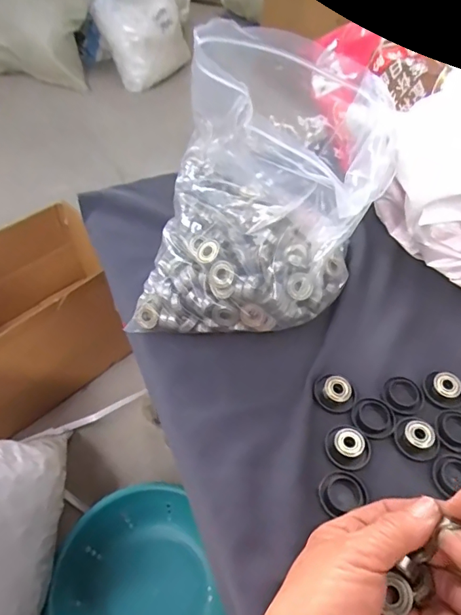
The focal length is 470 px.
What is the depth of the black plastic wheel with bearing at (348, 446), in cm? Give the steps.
Edge pixels: (325, 449), (371, 449)
Physical span: about 3.4 cm
Span in the image = 371 - 325 = 46 px
Depth = focal length * physical span / span in the image = 470 * 3.4 / 46 = 34.7 cm
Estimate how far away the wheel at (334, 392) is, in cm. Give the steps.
Edge pixels: (313, 394), (355, 394)
Physical span: about 3.4 cm
Span in the image = 355 - 313 = 42 px
Depth = focal length * physical span / span in the image = 470 * 3.4 / 42 = 38.0 cm
